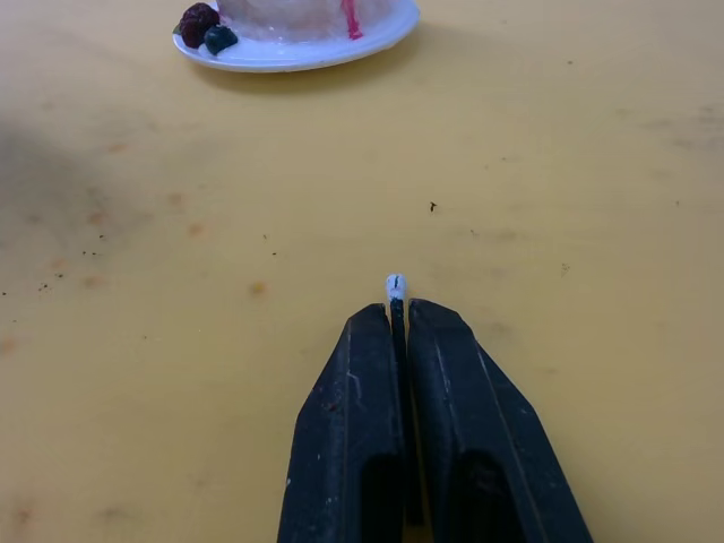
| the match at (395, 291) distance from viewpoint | 11.2cm |
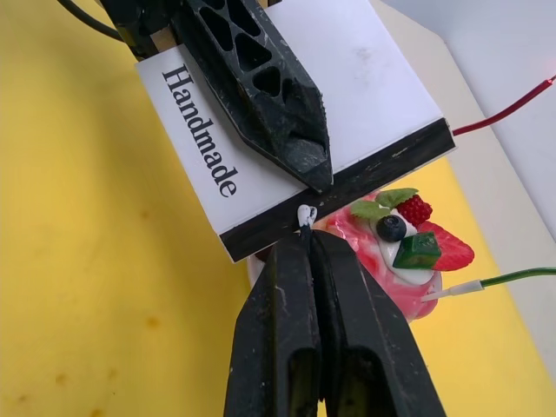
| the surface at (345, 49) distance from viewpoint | 11.8cm |
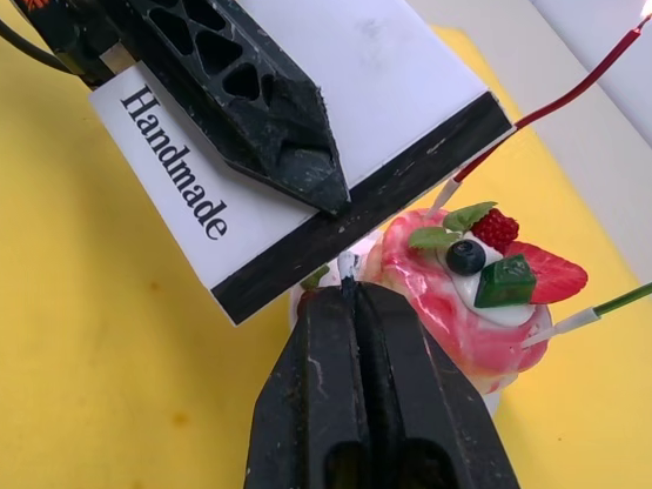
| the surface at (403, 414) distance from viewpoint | 6.2cm |
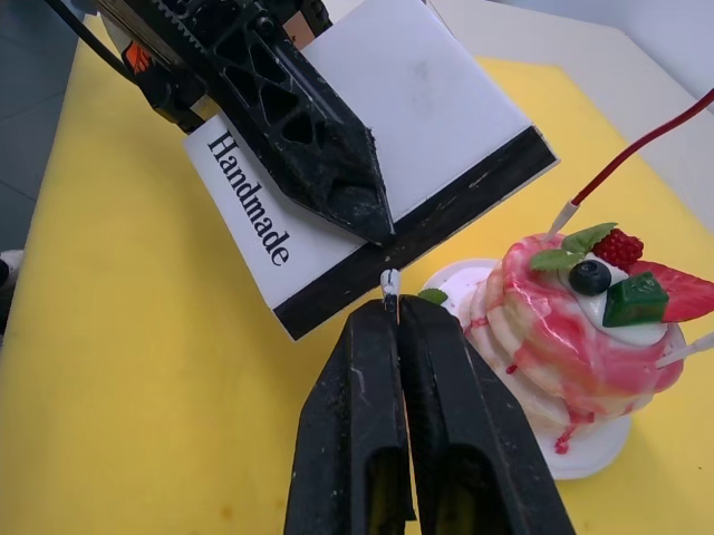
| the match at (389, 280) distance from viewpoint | 11.1cm |
